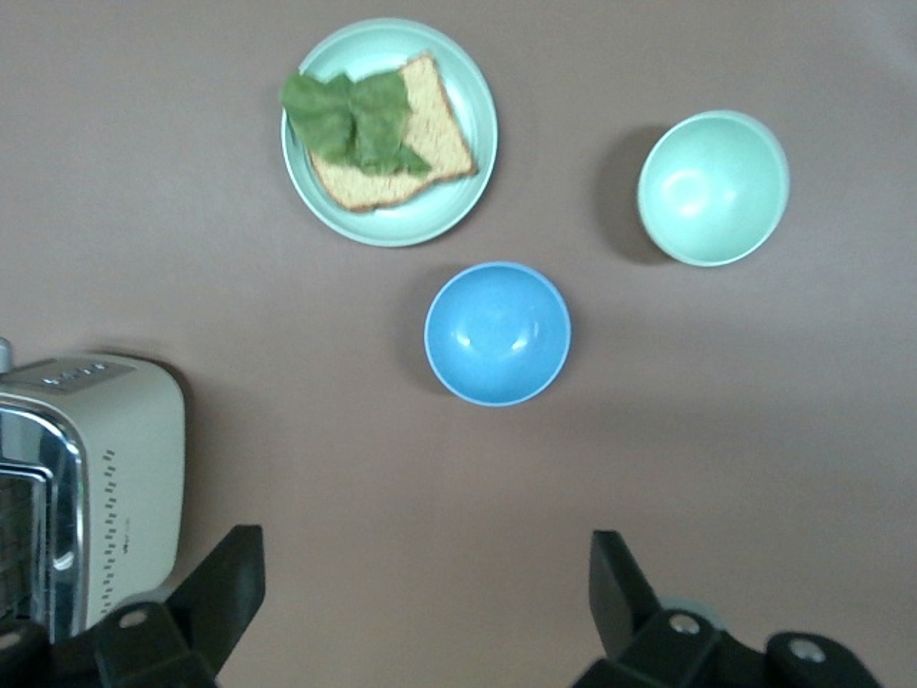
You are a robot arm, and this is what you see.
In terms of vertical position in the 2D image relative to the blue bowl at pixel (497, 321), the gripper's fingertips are further down.
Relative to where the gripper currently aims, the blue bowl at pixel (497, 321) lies 45 mm to the right and 56 mm up.
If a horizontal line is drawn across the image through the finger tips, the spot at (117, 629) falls below it.
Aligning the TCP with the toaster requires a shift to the left.
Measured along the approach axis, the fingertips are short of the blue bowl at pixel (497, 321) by 402 mm.
